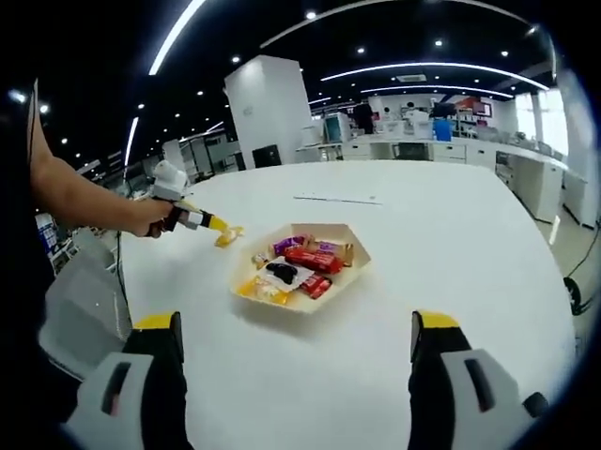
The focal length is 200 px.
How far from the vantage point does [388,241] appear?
0.327 m

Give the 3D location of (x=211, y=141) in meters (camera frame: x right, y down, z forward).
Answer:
(-2.547, -2.600, 5.132)

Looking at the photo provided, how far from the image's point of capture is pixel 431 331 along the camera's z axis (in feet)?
0.231

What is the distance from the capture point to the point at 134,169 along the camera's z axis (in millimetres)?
4456

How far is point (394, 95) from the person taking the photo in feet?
16.928

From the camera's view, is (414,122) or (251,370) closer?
(251,370)

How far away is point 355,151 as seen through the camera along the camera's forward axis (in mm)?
2259

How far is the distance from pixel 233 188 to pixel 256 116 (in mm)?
2488

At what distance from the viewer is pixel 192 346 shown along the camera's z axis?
20.3cm

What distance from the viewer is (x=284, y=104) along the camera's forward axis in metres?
2.836

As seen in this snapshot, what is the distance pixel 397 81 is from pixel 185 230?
7.004m

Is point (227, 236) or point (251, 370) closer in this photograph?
point (251, 370)

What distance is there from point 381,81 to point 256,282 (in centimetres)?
700.6

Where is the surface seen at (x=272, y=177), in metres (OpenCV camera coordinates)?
(-0.135, -0.280, 1.075)

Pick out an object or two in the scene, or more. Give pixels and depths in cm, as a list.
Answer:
- white table (451, 253): 24.9 cm

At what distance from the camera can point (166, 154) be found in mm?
4808

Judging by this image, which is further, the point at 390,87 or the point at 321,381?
the point at 390,87

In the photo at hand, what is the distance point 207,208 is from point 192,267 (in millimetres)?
490
